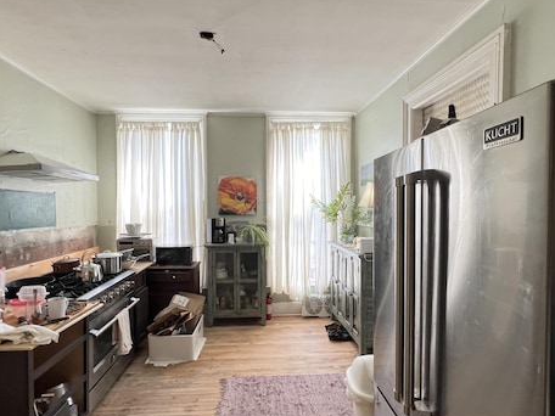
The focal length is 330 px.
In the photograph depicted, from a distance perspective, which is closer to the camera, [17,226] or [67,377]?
[67,377]

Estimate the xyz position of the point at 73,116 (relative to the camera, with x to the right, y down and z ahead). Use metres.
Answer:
(-2.29, -1.02, 3.65)

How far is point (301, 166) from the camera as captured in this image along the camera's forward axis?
14.2 feet

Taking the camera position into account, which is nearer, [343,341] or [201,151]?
[343,341]

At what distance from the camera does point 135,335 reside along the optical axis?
3161 mm

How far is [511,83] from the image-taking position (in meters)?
1.78

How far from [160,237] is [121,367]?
1.73m

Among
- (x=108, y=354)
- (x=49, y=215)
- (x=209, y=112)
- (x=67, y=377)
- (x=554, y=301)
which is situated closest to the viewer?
(x=554, y=301)

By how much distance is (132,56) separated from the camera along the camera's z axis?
2633mm

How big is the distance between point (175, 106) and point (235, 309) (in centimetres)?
258

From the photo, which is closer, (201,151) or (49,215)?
(49,215)

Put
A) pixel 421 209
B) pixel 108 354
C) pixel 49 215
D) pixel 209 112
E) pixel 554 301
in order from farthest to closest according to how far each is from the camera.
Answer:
1. pixel 209 112
2. pixel 49 215
3. pixel 108 354
4. pixel 421 209
5. pixel 554 301

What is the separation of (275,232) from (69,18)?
119 inches

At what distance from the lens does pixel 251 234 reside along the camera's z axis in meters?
4.13

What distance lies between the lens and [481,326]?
34.2 inches

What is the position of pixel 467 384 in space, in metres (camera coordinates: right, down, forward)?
(0.53, 0.49, 0.91)

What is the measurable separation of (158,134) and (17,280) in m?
2.28

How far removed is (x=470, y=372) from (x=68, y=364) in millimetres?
2338

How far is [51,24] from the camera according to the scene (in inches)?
85.5

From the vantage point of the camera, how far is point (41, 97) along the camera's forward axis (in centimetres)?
310

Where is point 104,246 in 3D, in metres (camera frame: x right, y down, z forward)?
(-2.25, 0.50, 4.18)

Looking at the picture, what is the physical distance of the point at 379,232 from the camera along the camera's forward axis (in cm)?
151

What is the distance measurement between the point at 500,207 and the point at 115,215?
4274mm
